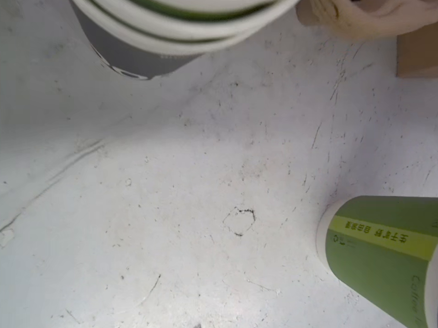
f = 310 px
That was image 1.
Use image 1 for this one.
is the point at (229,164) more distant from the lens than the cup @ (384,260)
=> yep
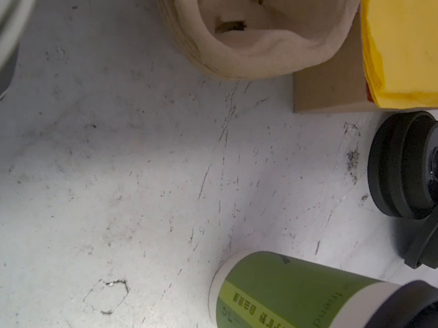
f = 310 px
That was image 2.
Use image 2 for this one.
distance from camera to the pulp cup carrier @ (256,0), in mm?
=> 192
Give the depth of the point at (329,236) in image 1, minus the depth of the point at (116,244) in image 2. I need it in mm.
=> 61
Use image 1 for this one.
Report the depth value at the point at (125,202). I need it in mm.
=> 194
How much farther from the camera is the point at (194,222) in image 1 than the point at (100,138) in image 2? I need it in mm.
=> 46
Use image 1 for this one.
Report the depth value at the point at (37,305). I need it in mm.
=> 177
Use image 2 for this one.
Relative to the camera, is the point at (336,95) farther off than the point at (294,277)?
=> yep
